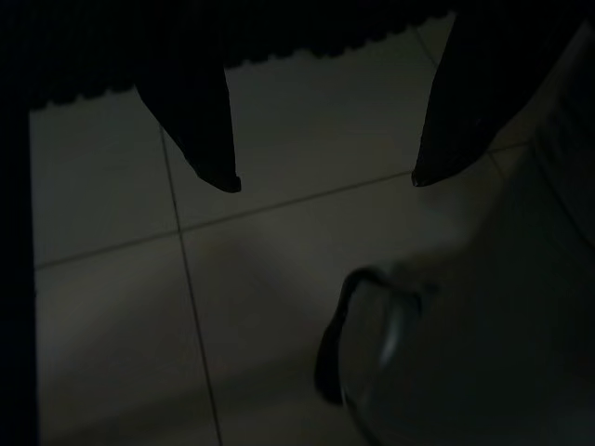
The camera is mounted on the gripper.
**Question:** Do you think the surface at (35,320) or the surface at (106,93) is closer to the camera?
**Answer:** The surface at (35,320)

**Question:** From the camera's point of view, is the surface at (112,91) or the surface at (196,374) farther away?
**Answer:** The surface at (112,91)

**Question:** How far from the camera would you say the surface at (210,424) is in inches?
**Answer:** 19.7 in

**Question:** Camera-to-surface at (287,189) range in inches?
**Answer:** 24.3 in

